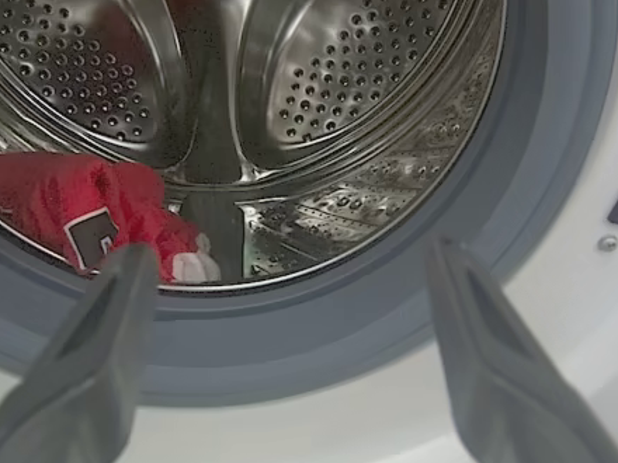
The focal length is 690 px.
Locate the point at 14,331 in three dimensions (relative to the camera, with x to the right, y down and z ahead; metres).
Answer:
(-0.140, 0.047, 0.325)

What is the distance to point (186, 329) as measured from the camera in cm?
38.3

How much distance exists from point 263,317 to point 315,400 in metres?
0.055

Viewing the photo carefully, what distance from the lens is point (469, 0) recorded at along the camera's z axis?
65.1cm

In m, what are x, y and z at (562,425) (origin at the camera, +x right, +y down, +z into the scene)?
(0.026, 0.020, 0.071)

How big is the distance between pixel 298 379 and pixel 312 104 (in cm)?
40.1

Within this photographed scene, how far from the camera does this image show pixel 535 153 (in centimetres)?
29.4

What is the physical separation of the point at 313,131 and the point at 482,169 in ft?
1.303

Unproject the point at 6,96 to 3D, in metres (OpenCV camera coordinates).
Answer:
(-0.290, -0.129, 0.651)

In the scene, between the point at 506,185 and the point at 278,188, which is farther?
the point at 278,188

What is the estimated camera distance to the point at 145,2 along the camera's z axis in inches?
24.12

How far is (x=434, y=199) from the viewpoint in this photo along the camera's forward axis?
0.375 meters

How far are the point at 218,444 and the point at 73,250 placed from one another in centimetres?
13.6

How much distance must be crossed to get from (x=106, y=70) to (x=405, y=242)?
406 mm

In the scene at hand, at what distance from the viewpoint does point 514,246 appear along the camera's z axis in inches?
12.58

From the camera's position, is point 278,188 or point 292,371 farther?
point 278,188

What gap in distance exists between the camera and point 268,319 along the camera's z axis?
1.264 feet

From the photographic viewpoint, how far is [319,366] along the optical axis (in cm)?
35.1

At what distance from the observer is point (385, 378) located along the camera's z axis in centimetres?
36.4

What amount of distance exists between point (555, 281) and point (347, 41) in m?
0.398
